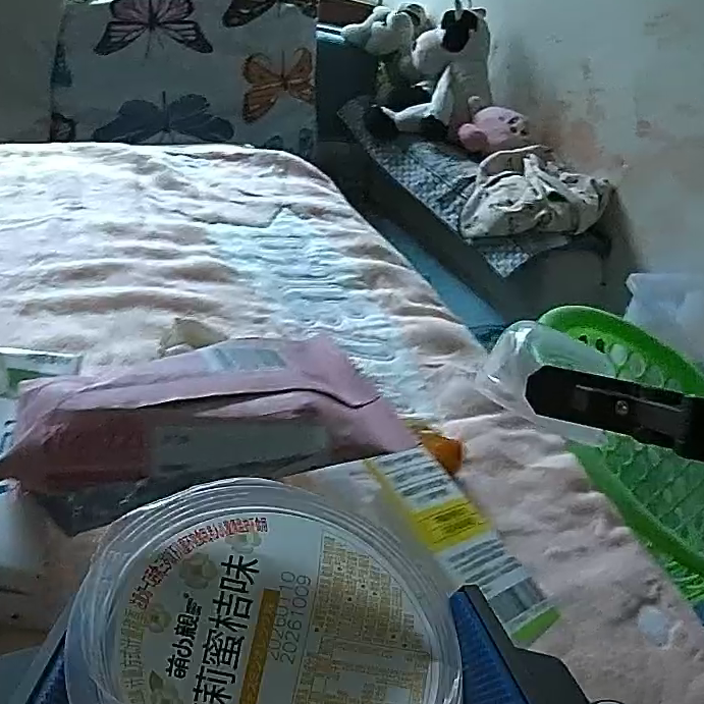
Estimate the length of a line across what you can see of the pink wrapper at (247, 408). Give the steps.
Actual span ≈ 11.9 cm
Endpoints: (15, 428), (381, 397)
Span in pixels = sqrt((381 - 15)^2 + (428 - 397)^2) = 367 px
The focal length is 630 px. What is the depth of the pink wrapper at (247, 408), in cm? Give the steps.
Distance = focal length * actual span / span in pixels = 630 * 11.9 / 367 = 20.4 cm
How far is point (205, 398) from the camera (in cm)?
18.7
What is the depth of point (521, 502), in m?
0.31
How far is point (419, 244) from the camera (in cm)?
126.0
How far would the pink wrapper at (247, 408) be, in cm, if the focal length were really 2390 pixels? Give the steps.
Distance = focal length * actual span / span in pixels = 2390 * 11.9 / 367 = 77.5 cm
